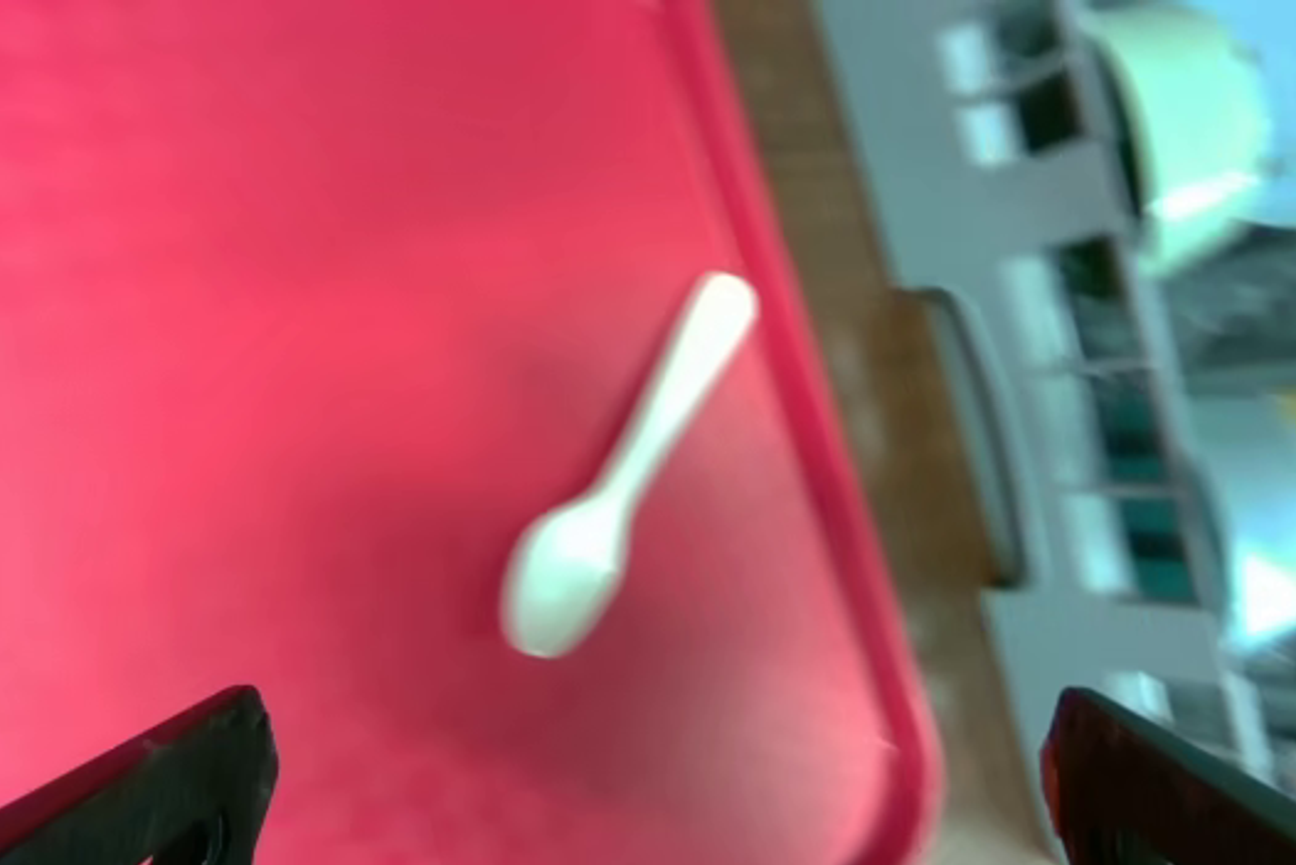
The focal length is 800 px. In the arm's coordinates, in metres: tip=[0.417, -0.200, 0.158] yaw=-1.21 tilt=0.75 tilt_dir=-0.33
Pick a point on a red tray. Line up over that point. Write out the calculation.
Red tray: pixel (301, 237)
Where the gripper would land: (374, 605)
Gap right in the picture ≈ -0.026 m
Gap up in the picture ≈ 0.107 m
Picture right, in the arm's axes = (cos(yaw), sin(yaw)) = (cos(-1.21), sin(-1.21)) = (0.353, -0.936)
Picture up, in the arm's axes = (-sin(yaw), cos(yaw)) = (0.936, 0.353)
Move = gap right × picture right + gap up × picture up = -0.026 × (0.353, -0.936) + 0.107 × (0.936, 0.353) = (0.091, 0.062) m
Goal = tip + move = (0.417, -0.200) + (0.091, 0.062) = (0.508, -0.138) m
Length of the move = √(0.091² + 0.062²) = 0.110 m
Lined up already (within 0.02 m)? 0.110 ≥ 0.02, so no
